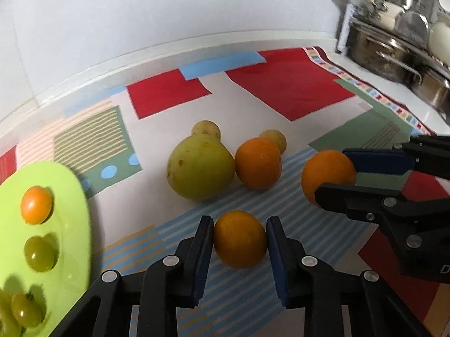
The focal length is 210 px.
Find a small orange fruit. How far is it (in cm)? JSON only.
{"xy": [239, 235], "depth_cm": 10.8}
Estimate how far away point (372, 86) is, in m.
0.357
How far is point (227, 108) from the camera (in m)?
0.254
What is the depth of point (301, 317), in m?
0.105
